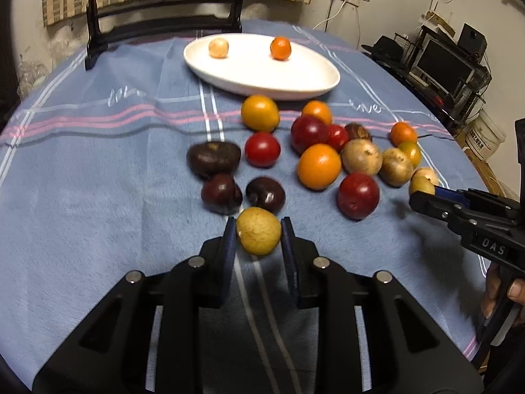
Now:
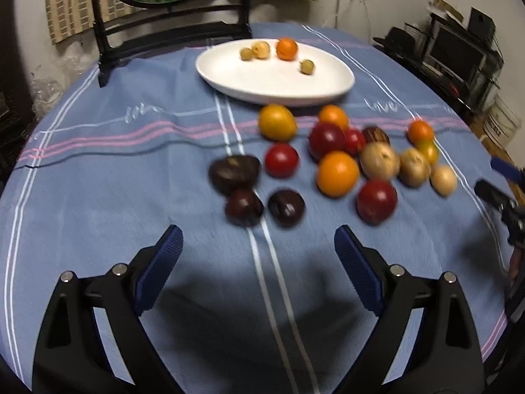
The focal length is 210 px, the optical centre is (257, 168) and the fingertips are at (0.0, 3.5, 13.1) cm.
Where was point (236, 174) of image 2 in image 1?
[215, 158]
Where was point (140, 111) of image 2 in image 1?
[124, 94]
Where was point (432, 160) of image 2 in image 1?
[414, 161]
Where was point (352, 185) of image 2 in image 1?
[333, 178]
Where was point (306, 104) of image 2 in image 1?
[290, 98]
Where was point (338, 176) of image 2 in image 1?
[320, 168]
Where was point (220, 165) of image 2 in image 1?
[199, 149]
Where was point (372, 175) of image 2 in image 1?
[353, 170]
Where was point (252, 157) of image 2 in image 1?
[233, 144]
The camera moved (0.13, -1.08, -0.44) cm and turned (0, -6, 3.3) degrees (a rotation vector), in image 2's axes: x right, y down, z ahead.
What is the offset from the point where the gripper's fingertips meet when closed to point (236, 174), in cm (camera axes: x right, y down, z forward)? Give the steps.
Match in image 1: (215, 158)
Lens distortion: small
With the camera's turn undone = (215, 158) rotated by (0, 6, -3.3) degrees = (237, 160)
Shift in y = 160 − 174 = -14 px
Pixels from centre = 160 − 168 = -8 px
Depth = (focal length × move down − pixels from centre × move ahead) ÷ shift = (210 × (-1.08) − (-8) × (-0.44)) ÷ (-14) = (-226.8 − 3.52) ÷ (-14) = -230.32 ÷ (-14) = 16.5 cm
Right of the camera = (x − centre x) × depth ÷ focal length = (236 − 257) × 16.5 ÷ 210 = -1.6 cm
Down from the camera = (y − centre y) × depth ÷ focal length = (174 − 168) × 16.5 ÷ 210 = 0.5 cm
From the fingertips = (right, down, depth) − fingertips = (-1.6, 0.5, 16.5) − (0.0, 3.5, 13.1) = (-1.6, -3.0, 3.4) cm
Is that point where the fingertips would close? no
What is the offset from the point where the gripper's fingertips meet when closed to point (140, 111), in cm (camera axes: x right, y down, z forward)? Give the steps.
Match in image 1: (124, 94)
Lens distortion: too large to triangulate
Depth ≈ 24.0 cm
Right of the camera ≈ -15.4 cm
Down from the camera ≈ -7.6 cm
From the fingertips = (right, down, depth) − fingertips = (-15.4, -7.6, 24.0) − (0.0, 3.5, 13.1) = (-15.4, -11.1, 10.9) cm
Is that point where the fingertips would close? no
